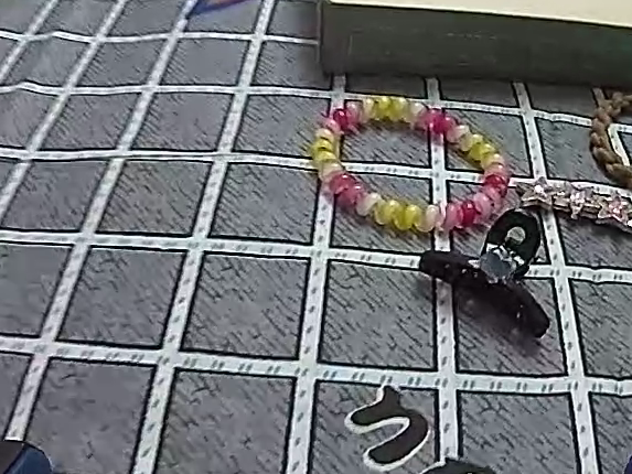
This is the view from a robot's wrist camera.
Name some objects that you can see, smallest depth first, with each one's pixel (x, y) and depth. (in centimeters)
1. black hair claw clip: [512, 245]; 21.3 cm
2. pink yellow beaded bracelet: [344, 189]; 23.0 cm

